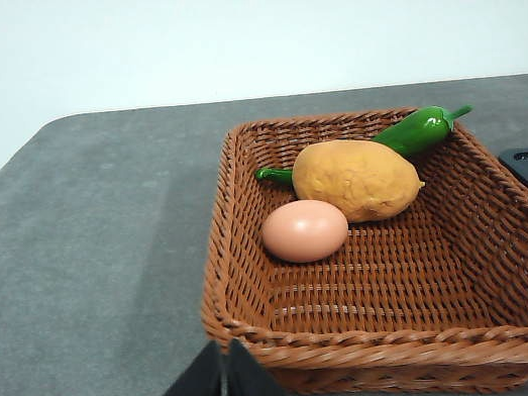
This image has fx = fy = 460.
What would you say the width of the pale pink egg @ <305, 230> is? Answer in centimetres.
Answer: Maybe 5.8 centimetres.
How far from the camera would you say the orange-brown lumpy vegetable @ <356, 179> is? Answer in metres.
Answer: The camera is 0.326 metres from the orange-brown lumpy vegetable @ <356, 179>.
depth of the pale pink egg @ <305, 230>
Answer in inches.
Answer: Roughly 11.9 inches.
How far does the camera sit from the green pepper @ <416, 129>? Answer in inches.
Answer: It's 14.5 inches away.
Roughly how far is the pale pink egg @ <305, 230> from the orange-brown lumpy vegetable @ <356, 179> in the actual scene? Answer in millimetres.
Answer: Just about 59 millimetres.
